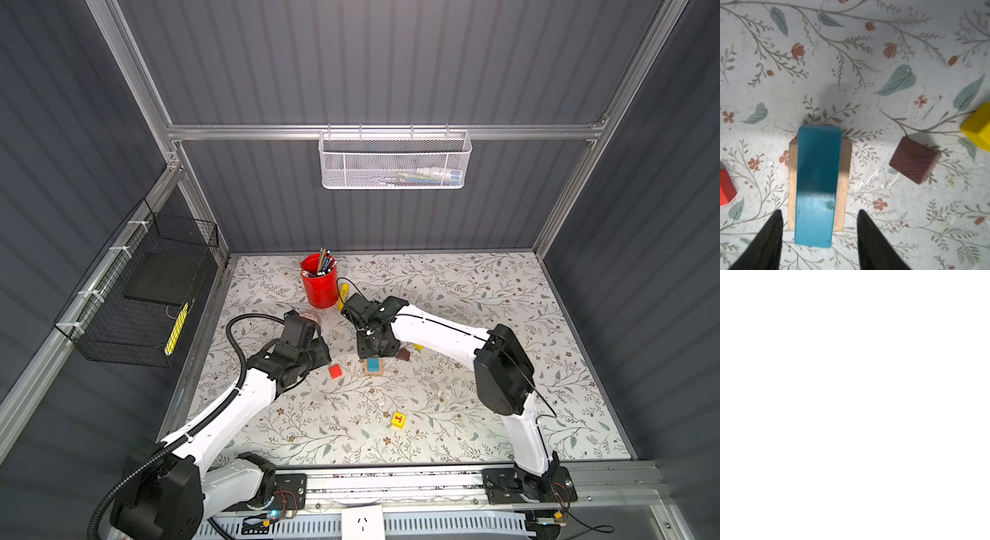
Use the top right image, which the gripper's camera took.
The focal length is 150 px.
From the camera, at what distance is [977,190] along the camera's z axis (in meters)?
0.181

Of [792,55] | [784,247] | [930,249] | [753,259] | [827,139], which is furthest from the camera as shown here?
[930,249]

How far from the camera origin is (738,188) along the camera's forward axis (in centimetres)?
13.9

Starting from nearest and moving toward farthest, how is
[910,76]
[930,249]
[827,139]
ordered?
1. [827,139]
2. [910,76]
3. [930,249]

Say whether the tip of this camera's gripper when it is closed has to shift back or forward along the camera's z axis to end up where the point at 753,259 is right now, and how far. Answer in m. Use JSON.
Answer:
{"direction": "back", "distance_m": 0.040}

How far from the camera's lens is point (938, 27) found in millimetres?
139

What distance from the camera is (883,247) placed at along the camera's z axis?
7.1cm

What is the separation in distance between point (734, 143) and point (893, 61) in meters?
0.164

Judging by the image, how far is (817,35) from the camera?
0.122 m

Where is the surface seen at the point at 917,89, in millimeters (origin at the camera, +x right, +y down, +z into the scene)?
(51, -37, 147)

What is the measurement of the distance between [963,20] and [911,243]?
20.3 cm

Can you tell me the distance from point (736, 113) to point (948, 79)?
19.2cm

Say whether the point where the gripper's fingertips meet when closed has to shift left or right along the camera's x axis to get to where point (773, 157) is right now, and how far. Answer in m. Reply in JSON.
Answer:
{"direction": "left", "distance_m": 0.059}

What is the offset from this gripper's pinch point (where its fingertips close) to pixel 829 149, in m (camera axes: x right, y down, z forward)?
(0.005, -0.040, 0.009)

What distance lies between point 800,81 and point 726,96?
71 mm

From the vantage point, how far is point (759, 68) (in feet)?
0.389

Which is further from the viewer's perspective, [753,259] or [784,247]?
[784,247]

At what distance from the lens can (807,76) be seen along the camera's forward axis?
0.419 ft

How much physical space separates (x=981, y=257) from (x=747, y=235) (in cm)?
26.0

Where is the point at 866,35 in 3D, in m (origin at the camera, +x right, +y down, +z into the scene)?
(0.008, -0.077, 0.130)

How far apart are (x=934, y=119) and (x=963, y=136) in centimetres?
3.1

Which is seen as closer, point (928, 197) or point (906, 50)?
point (906, 50)

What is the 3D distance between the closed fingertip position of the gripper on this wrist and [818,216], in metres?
0.021

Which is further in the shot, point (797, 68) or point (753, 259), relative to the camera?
point (797, 68)

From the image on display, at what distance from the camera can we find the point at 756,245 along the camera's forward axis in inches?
2.31

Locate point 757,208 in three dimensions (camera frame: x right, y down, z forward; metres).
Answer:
(-0.107, 0.076, 0.148)

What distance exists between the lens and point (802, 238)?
113mm
